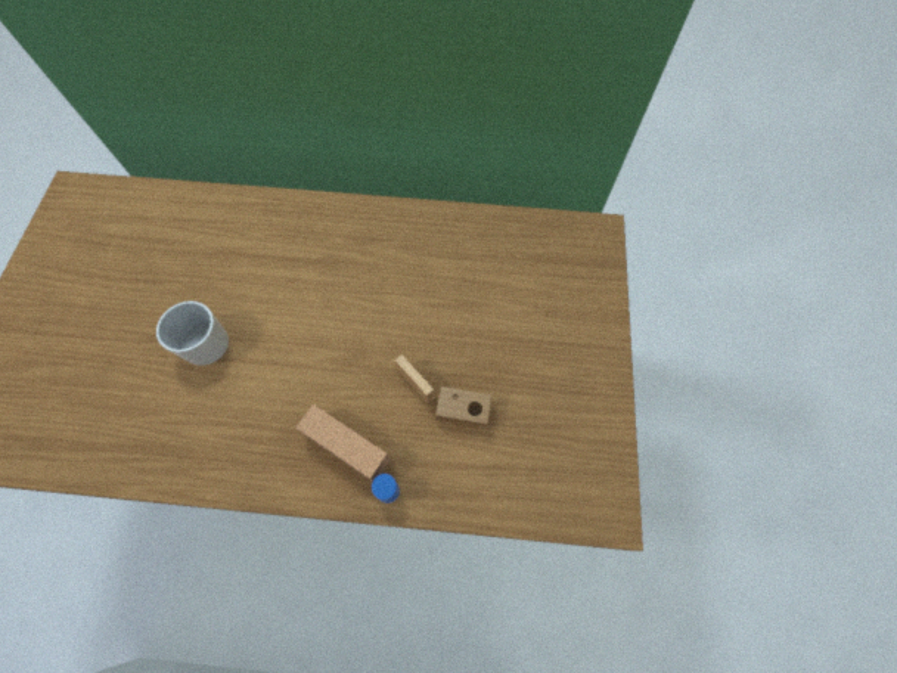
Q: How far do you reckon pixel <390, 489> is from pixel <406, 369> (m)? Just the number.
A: 0.16
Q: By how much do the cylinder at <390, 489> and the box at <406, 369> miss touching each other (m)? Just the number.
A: 0.12
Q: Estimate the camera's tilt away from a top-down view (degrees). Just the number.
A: 23
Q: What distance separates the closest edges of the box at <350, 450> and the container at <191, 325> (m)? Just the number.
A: 0.18
